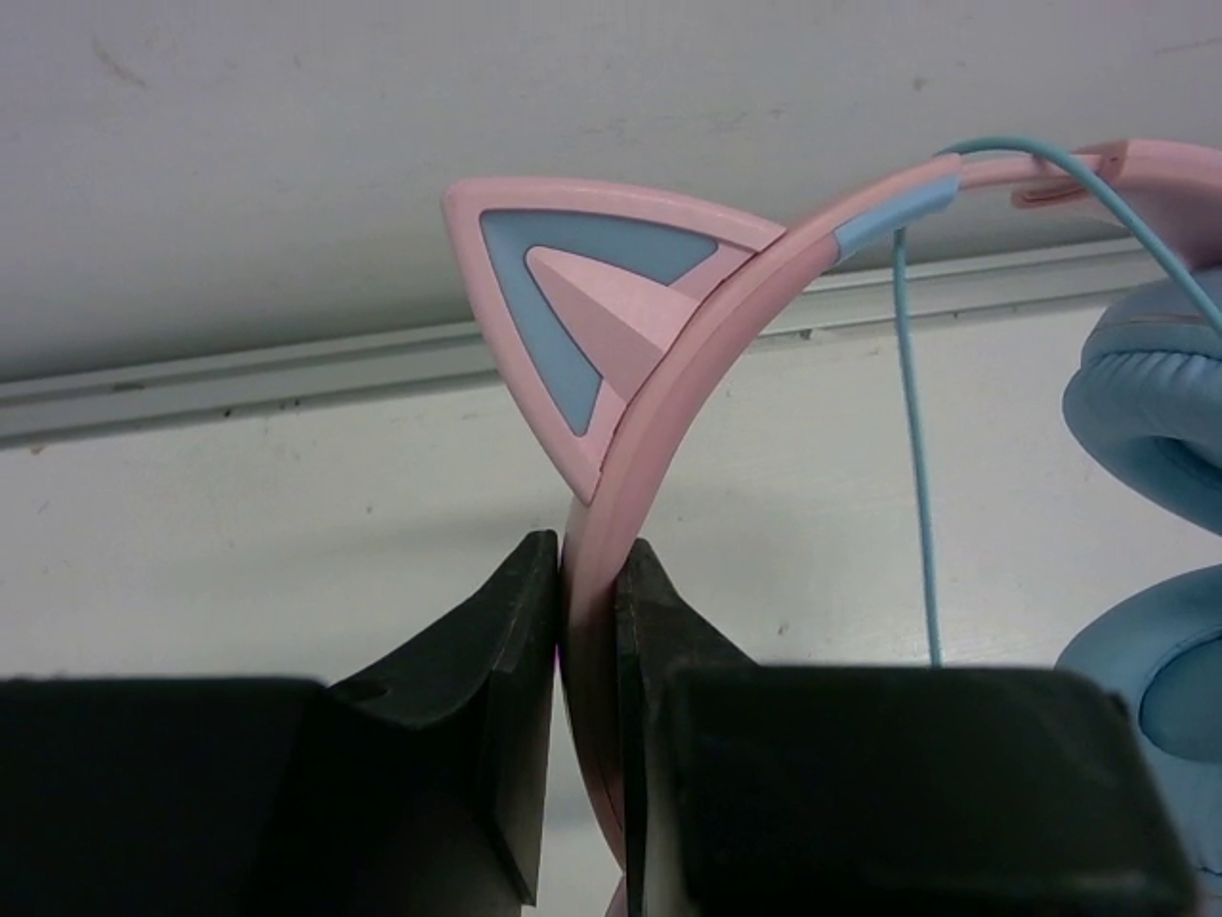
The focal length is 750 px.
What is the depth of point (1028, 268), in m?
0.53
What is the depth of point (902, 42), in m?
0.37
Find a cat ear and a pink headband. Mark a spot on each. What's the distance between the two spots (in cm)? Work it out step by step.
Cat ear: pixel (573, 306), depth: about 11.7 cm
Pink headband: pixel (659, 373), depth: about 11.9 cm
Gap across the image: about 1.7 cm
Depth gap = 11.9 - 11.7 = 0.2 cm
Total distance = sqrt(gap across the image^2 + depth gap^2) = sqrt(1.7^2 + 0.2^2) = 1.7 cm
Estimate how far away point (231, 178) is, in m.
0.39
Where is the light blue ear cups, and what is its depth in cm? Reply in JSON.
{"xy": [1150, 627], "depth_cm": 16.7}
